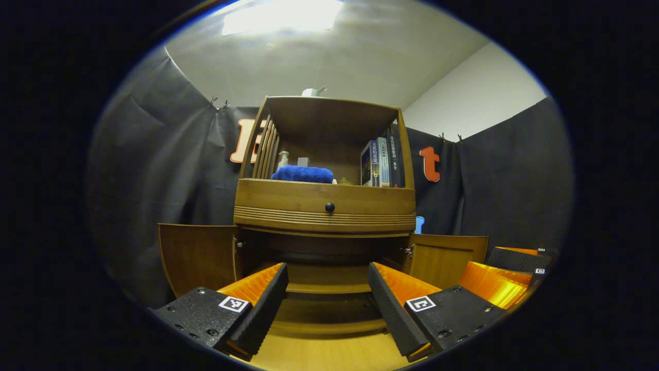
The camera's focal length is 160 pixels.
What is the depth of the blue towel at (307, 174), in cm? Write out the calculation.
Actual size ≈ 17.1 cm
Opposite edges: (276, 172), (333, 176)
Size in pixels = √((333 − 276)² + (176 − 172)²) = 57 px
Distance from the camera = focal length × actual size ÷ size in pixels = 160 × 17.1 ÷ 57 = 48.0 cm
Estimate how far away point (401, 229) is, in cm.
43.0
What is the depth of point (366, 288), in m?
0.423
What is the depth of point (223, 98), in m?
0.845
